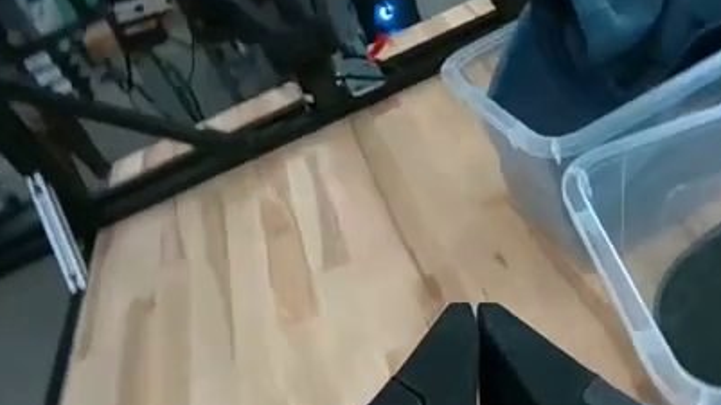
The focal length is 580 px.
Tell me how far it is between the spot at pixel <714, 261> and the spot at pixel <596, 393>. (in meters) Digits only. 0.353
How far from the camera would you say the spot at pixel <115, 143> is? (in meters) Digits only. 0.918
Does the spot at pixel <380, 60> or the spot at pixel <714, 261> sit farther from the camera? spot at pixel <380, 60>
